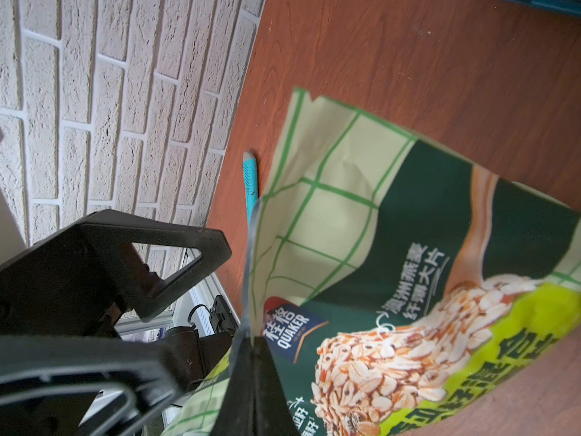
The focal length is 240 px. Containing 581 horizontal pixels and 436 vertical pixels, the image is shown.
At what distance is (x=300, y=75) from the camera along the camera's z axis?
37.4 centimetres

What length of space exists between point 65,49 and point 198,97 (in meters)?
0.22

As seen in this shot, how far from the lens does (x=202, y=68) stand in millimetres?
467

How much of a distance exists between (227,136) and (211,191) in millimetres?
135

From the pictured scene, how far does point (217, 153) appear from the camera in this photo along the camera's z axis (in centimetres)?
56.5

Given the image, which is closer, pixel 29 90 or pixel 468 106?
pixel 468 106

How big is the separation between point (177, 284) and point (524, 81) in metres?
0.28

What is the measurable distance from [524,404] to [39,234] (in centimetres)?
69.4

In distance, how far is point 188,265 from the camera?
13.7 centimetres

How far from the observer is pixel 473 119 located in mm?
224

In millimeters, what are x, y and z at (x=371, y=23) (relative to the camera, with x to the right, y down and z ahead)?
(90, -206, 291)

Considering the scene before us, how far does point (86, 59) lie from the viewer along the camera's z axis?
350 mm

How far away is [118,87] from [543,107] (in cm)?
53.8

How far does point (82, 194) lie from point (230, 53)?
399 mm

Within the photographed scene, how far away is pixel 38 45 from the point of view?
1.017ft

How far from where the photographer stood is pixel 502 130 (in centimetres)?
21.2

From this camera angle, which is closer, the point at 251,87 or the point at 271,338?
the point at 271,338

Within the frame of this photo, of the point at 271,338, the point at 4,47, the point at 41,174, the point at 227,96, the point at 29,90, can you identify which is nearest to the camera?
the point at 271,338

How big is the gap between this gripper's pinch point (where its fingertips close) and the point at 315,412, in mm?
82

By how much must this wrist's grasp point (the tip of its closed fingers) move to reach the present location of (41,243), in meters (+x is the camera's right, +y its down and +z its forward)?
(-0.103, -0.038, 0.004)

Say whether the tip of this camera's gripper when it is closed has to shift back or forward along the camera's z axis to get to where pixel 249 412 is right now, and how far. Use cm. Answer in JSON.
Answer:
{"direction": "back", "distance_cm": 3.5}

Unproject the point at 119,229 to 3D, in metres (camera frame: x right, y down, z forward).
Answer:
(-0.093, 0.006, 0.121)

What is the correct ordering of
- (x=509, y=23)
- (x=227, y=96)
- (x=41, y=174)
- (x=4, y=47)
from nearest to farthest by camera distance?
(x=509, y=23)
(x=4, y=47)
(x=41, y=174)
(x=227, y=96)

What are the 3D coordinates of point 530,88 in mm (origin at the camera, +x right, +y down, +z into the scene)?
(170, -87, 201)

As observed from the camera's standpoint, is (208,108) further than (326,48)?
Yes

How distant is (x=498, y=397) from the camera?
0.686 feet

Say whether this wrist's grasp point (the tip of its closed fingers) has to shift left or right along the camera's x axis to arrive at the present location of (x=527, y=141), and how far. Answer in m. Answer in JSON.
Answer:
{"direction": "right", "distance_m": 0.182}
